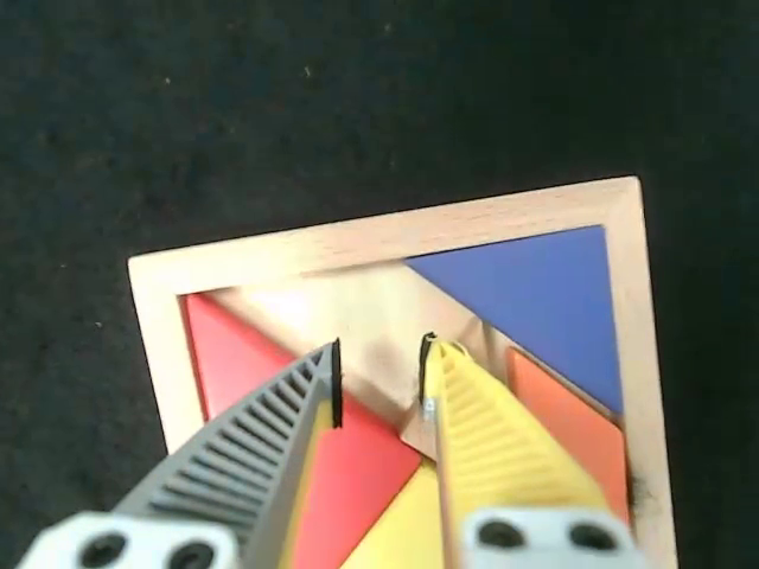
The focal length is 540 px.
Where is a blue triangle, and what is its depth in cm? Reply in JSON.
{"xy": [533, 292], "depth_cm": 13.3}
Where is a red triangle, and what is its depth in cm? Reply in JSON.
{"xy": [356, 481], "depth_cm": 13.7}
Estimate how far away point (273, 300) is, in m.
0.134
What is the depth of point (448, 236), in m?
0.132
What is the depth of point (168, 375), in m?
0.133
